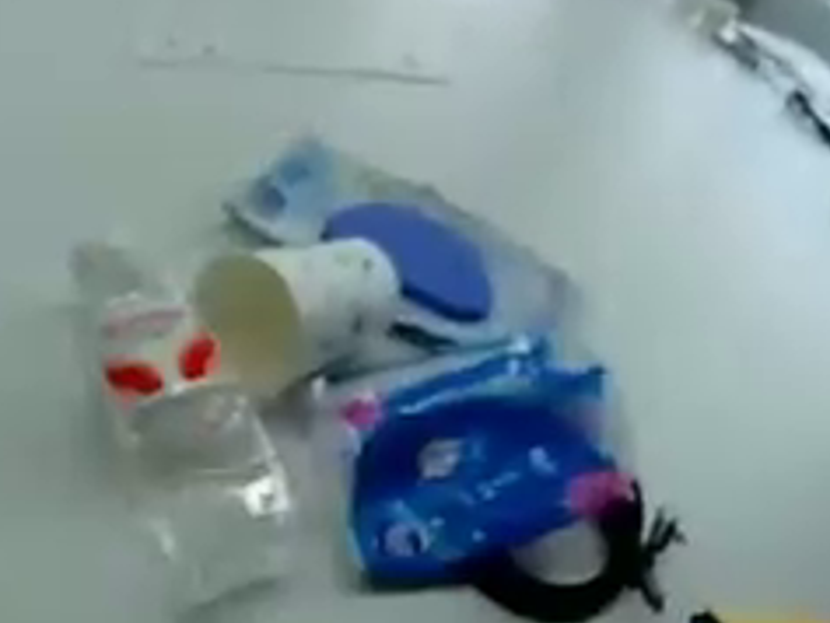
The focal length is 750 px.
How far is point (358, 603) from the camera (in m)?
0.287
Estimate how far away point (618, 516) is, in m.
0.338
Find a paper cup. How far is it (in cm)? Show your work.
Pixel: (285, 309)
Edge pixels: (276, 251), (334, 358)
Apparent size = √((334 − 276)² + (358 − 251)²) = 122 px
True size ≈ 5.4 cm
Distance from the camera = focal length × true size / apparent size = 750 × 5.4 / 122 = 33.2 cm
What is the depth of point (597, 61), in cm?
85.9
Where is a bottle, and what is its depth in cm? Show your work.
Pixel: (215, 502)
Edge pixels: (118, 437), (242, 390)
Apparent size = √((242 − 118)² + (437 − 390)²) = 133 px
True size ≈ 5.2 cm
Distance from the camera = focal length × true size / apparent size = 750 × 5.2 / 133 = 29.3 cm
